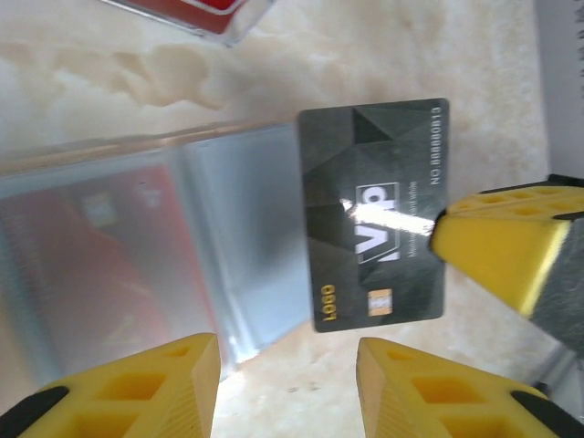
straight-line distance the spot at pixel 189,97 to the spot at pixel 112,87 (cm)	3.1
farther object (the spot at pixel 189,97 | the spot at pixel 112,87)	spot at pixel 189,97
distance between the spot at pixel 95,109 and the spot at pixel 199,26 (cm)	6.0
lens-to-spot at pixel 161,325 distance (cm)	13.2
